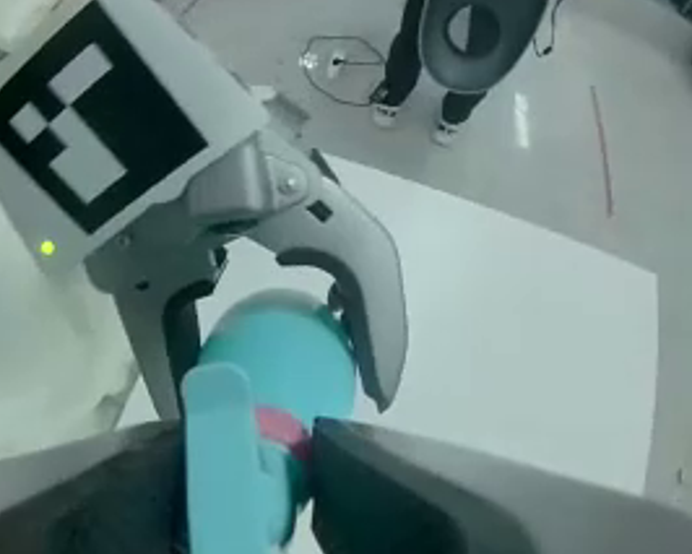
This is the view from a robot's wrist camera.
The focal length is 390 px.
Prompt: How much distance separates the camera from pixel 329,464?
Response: About 0.3 ft.

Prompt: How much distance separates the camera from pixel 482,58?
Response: About 3.7 ft.

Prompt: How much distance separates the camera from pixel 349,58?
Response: About 6.1 ft.

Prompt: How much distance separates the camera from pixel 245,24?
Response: About 6.1 ft.

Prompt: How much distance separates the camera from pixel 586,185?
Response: About 6.1 ft.

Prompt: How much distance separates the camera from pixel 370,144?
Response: About 5.6 ft.

